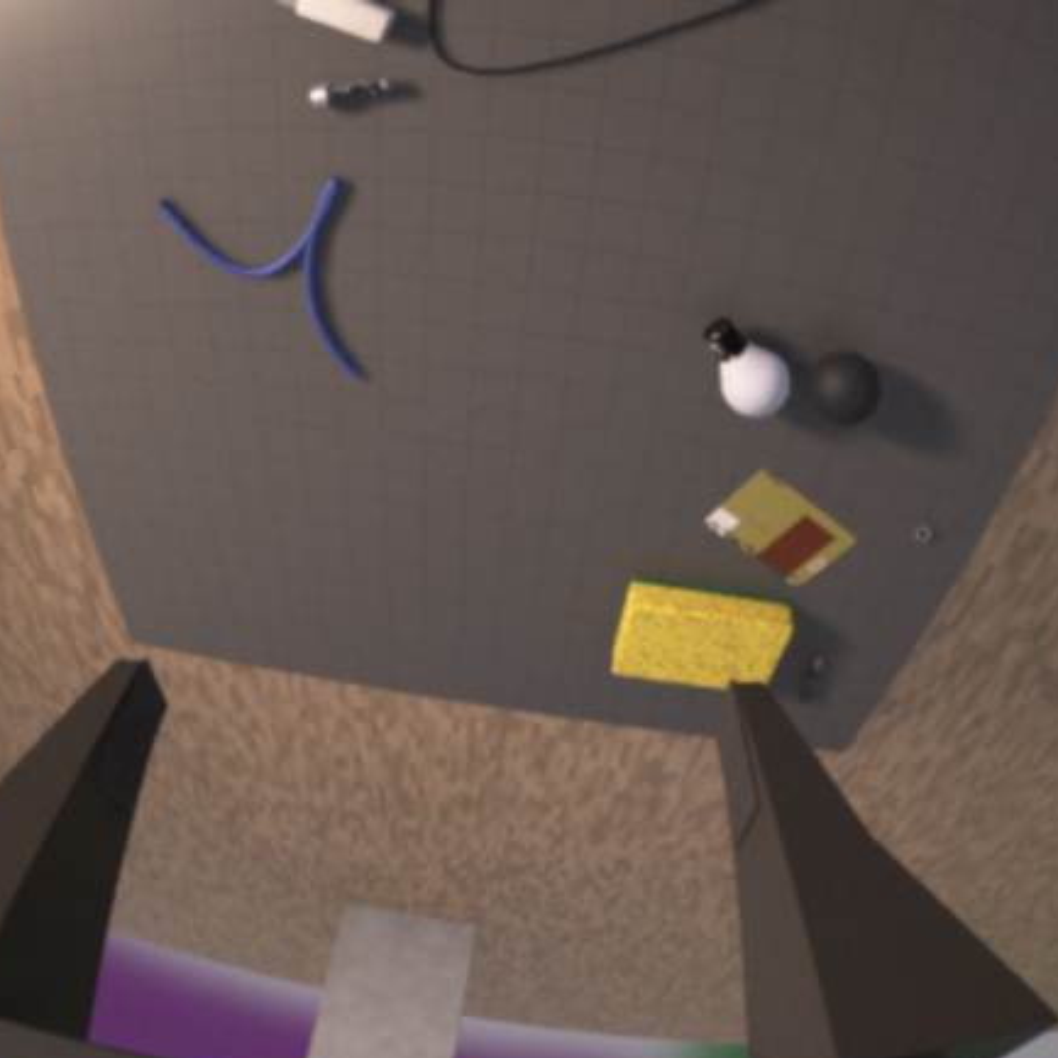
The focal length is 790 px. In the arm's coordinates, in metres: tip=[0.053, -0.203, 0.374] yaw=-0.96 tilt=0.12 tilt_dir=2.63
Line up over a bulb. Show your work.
Bulb: pixel (746, 372)
Spot straight below the gripper: (567, 173)
Error right in the image ≈ 0.096 m
Error up in the image ≈ -0.083 m
Image right, in the arm's axes = (cos(yaw), sin(yaw)) = (cos(-0.96), sin(-0.96)) = (0.574, -0.819)
Image up, in the arm's axes = (-sin(yaw), cos(yaw)) = (0.819, 0.574)
Move = error right * image right + error up * image up = 0.096 * (0.574, -0.819) + (-0.083) * (0.819, 0.574) = (-0.013, -0.126) m
Goal = tip + move = (0.053, -0.203) + (-0.013, -0.126) = (0.040, -0.329) m
Distance to move = sqrt((-0.013)^2 + (-0.126)^2) = 0.127 m
Lined up before moving (within 0.02 m)? 0.127 >= 0.02, so no
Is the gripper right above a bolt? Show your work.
Bolt: pixel (348, 91)
Spot straight below the gripper: (567, 173)
Error right in the image ≈ -0.101 m
Error up in the image ≈ 0.042 m
Image right, in the arm's axes = (cos(yaw), sin(yaw)) = (cos(-0.96), sin(-0.96)) = (0.574, -0.819)
Image up, in the arm's axes = (-sin(yaw), cos(yaw)) = (0.819, 0.574)
Move = error right * image right + error up * image up = -0.101 * (0.574, -0.819) + 0.042 * (0.819, 0.574) = (-0.024, 0.107) m
Goal = tip + move = (0.053, -0.203) + (-0.024, 0.107) = (0.029, -0.096) m
Distance to move = sqrt((-0.024)^2 + 0.107^2) = 0.110 m
Lined up (within 0.02 m)? 0.110 >= 0.02, so no
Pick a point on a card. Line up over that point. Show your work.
Card: pixel (780, 529)
Spot straight below the gripper: (567, 173)
Error right in the image ≈ 0.145 m
Error up in the image ≈ -0.203 m
Image right, in the arm's axes = (cos(yaw), sin(yaw)) = (cos(-0.96), sin(-0.96)) = (0.574, -0.819)
Image up, in the arm's axes = (-sin(yaw), cos(yaw)) = (0.819, 0.574)
Move = error right * image right + error up * image up = 0.145 * (0.574, -0.819) + (-0.203) * (0.819, 0.574) = (-0.083, -0.235) m
Goal = tip + move = (0.053, -0.203) + (-0.083, -0.235) = (-0.030, -0.438) m
Distance to move = sqrt((-0.083)^2 + (-0.235)^2) = 0.249 m
Lined up before moving (within 0.02 m)? 0.249 >= 0.02, so no
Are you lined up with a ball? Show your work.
Ball: pixel (844, 387)
Spot straight below the gripper: (567, 173)
Error right in the image ≈ 0.145 m
Error up in the image ≈ -0.079 m
Image right, in the arm's axes = (cos(yaw), sin(yaw)) = (cos(-0.96), sin(-0.96)) = (0.574, -0.819)
Image up, in the arm's axes = (-sin(yaw), cos(yaw)) = (0.819, 0.574)
Move = error right * image right + error up * image up = 0.145 * (0.574, -0.819) + (-0.079) * (0.819, 0.574) = (0.019, -0.164) m
Goal = tip + move = (0.053, -0.203) + (0.019, -0.164) = (0.072, -0.367) m
Distance to move = sqrt(0.019^2 + (-0.164)^2) = 0.165 m
Lined up (within 0.02 m)? 0.165 >= 0.02, so no
